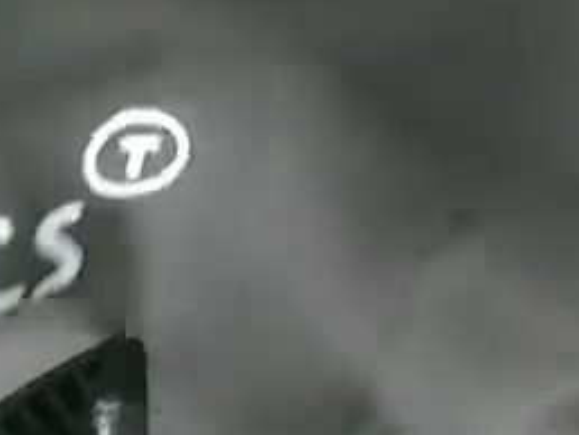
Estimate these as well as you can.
From where this photo was taken, how far away is the surface at (151, 274)? A rough figure will do. -> Around 13 cm.
Along the viewing direction, how far away is the surface at (41, 115)? A rough figure will do. -> Around 12 cm.
I'm wondering how far the surface at (151, 274) is from the surface at (519, 16). A rough figure will do. -> Around 6 cm.
What's the distance from my viewpoint to the surface at (519, 16)? A rough figure will do. -> Around 13 cm.
